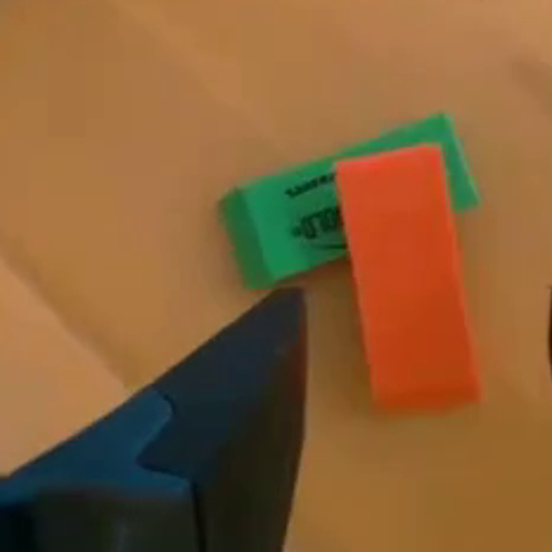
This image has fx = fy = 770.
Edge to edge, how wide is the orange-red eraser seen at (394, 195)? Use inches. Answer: 0.8
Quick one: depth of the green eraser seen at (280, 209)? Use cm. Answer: 14.9
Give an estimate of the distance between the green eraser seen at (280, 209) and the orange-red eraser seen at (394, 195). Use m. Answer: 0.023
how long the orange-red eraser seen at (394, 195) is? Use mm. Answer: 48
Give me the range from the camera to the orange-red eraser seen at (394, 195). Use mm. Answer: 143
